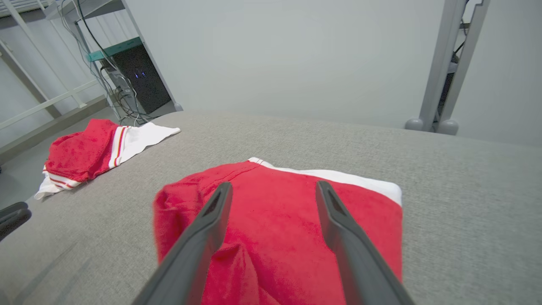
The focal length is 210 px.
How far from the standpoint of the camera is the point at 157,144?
0.389 metres

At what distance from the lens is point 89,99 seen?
202.1cm

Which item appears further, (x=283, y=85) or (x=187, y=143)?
(x=283, y=85)

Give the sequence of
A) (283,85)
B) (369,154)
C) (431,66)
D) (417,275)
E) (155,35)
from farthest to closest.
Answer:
1. (155,35)
2. (283,85)
3. (431,66)
4. (369,154)
5. (417,275)

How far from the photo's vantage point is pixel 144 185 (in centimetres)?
28.6

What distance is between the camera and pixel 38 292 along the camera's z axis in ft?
0.638

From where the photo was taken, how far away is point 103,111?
202.4cm

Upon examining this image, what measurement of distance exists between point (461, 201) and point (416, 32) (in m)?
0.383

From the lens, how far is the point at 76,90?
6.254 ft

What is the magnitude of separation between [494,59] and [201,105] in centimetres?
87.0

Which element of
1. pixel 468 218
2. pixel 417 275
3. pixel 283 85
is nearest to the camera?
pixel 417 275

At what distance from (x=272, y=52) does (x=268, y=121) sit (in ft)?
0.965

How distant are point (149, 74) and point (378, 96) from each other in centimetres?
170.2

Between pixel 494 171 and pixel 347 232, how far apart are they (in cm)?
23.3

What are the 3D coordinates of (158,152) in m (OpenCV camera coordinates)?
(-0.190, 0.001, 0.360)

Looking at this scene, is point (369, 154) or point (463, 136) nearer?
point (369, 154)

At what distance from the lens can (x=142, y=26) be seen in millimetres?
765

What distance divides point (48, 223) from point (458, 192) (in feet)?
1.608

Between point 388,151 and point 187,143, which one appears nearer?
point 388,151

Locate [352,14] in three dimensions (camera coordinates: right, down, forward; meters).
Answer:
(0.178, -0.294, 0.442)

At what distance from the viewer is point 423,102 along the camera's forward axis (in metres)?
0.474

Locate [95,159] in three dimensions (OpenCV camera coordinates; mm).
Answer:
(-290, 12, 344)

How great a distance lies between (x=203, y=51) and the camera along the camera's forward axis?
0.702 m
